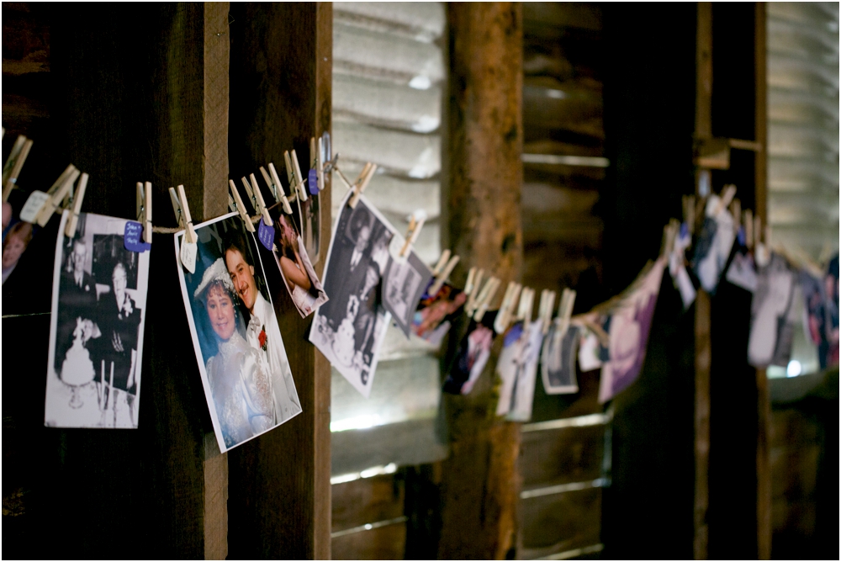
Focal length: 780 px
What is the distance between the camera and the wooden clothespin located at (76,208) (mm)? 868 millimetres.
